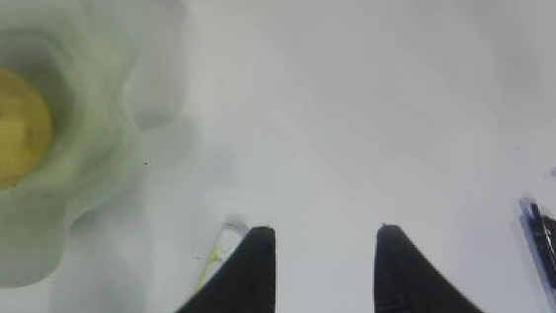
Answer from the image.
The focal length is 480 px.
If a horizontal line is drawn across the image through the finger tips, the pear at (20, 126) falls above it.
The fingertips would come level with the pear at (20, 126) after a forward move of 14.8cm.
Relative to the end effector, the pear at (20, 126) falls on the left.
